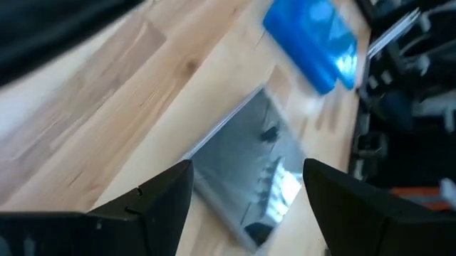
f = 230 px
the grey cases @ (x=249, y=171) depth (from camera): 0.273 m
